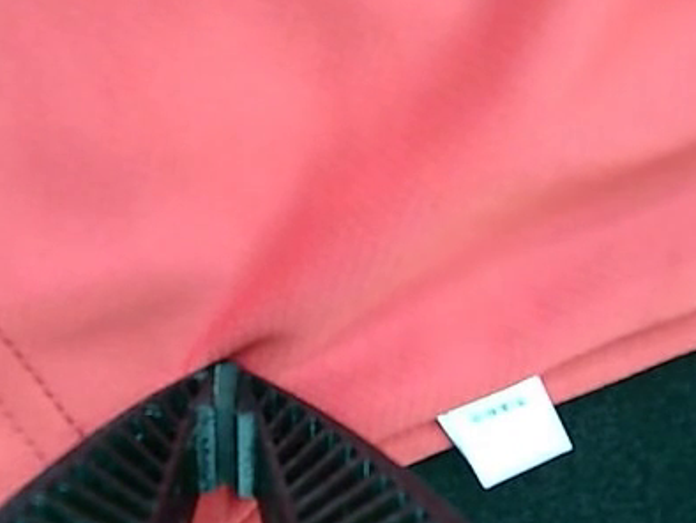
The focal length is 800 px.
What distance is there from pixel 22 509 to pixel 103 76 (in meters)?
0.062

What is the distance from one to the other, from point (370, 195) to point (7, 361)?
2.48 inches

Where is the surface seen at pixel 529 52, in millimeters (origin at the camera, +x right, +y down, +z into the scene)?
(27, -32, 124)

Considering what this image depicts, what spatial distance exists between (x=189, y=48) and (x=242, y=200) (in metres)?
0.024

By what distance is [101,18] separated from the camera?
0.114m

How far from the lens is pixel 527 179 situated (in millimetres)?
128

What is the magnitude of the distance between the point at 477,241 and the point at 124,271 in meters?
0.057

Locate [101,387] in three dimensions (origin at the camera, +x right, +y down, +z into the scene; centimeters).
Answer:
(-4.0, 2.1, 13.0)

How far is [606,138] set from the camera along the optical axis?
0.128 m

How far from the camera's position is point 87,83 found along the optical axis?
0.381 feet

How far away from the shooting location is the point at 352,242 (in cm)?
12.8

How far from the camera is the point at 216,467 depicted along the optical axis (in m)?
0.121

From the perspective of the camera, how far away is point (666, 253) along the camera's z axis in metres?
0.141

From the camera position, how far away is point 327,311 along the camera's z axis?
131 mm

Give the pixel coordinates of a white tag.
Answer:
(509, 430)
